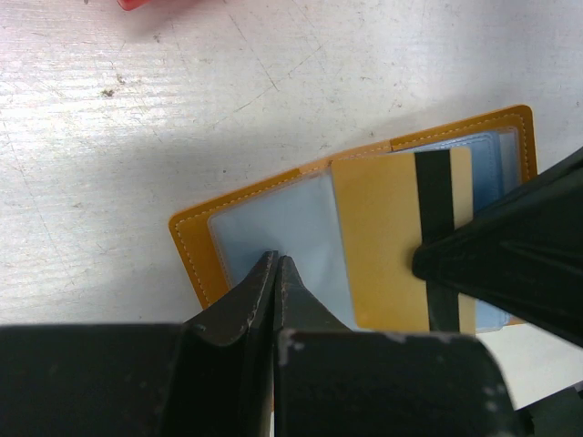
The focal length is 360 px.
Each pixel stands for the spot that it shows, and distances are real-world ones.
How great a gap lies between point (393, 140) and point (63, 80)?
0.443ft

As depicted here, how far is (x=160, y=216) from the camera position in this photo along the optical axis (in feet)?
0.448

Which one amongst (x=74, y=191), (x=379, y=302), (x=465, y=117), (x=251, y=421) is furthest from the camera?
(x=465, y=117)

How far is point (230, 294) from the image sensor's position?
0.099 meters

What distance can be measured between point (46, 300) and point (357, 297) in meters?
0.122

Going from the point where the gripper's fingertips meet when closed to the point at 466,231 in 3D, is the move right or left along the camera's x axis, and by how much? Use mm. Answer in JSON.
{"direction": "right", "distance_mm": 69}

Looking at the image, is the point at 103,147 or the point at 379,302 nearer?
the point at 103,147

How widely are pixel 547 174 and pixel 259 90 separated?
4.29 inches

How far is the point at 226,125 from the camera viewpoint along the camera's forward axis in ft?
0.457

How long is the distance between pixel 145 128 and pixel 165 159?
1.3 cm

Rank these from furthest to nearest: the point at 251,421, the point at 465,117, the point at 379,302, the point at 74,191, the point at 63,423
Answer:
the point at 465,117
the point at 379,302
the point at 74,191
the point at 251,421
the point at 63,423

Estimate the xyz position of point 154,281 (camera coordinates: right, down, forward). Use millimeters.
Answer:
(-53, 23, 140)

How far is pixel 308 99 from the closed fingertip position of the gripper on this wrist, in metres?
0.070

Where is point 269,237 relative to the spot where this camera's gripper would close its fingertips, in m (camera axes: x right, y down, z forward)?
(-0.004, -0.011, 0.002)

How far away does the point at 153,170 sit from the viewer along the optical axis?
0.435 ft

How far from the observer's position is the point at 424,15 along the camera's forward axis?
6.42 inches

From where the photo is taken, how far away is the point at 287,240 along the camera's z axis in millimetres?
154

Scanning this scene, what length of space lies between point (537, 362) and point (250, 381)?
0.270m

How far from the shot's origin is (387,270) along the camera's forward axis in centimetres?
15.1

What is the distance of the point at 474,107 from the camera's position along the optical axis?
0.603 feet

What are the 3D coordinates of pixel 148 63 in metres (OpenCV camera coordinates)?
(-0.050, -0.056, 0.125)

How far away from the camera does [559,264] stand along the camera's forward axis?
113 mm

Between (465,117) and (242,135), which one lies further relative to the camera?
(465,117)

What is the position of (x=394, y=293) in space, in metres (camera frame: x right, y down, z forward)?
(0.045, 0.030, 0.152)

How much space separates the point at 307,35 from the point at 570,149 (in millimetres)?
185

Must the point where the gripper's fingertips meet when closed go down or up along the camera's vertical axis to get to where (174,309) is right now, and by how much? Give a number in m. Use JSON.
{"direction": "down", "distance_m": 0.018}

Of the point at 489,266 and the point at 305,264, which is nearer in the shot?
the point at 489,266
